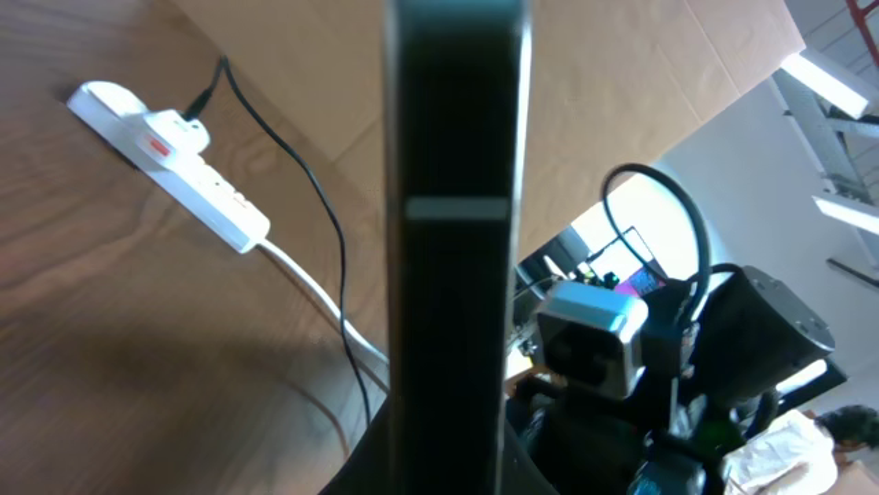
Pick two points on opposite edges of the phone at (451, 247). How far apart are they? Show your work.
Actual size ~ 1.4 cm
Endpoints: (387, 247), (515, 247)
Size in pixels = 515 - 387 = 128 px
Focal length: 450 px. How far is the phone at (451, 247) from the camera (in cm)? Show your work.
Distance from the camera = focal length * actual size / size in pixels = 450 * 1.4 / 128 = 4.9 cm
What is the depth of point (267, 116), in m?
0.751
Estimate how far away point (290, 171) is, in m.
0.691
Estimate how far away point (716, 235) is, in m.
3.466
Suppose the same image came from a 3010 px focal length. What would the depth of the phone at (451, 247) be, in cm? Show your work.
Distance from the camera = focal length * actual size / size in pixels = 3010 * 1.4 / 128 = 32.9 cm
